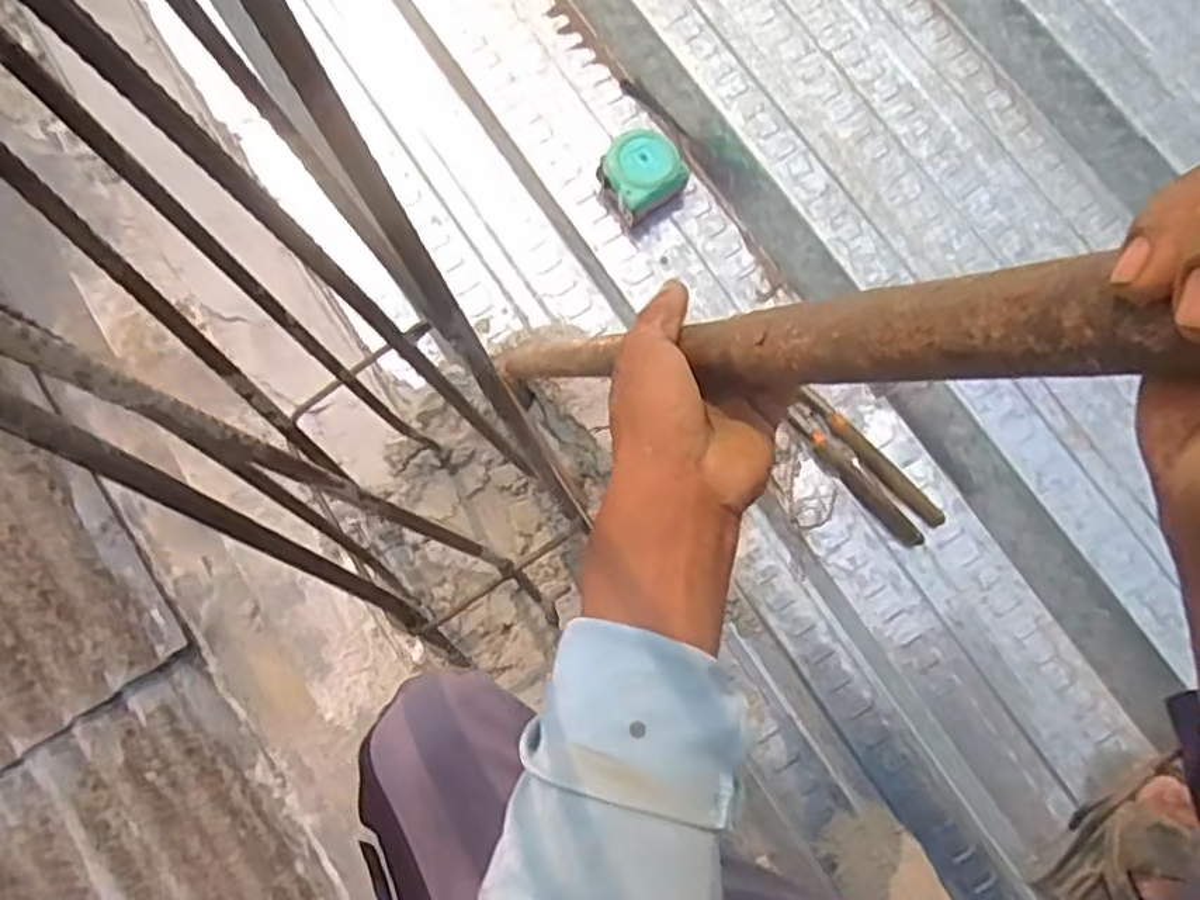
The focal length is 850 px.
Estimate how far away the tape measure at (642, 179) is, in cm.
84.8
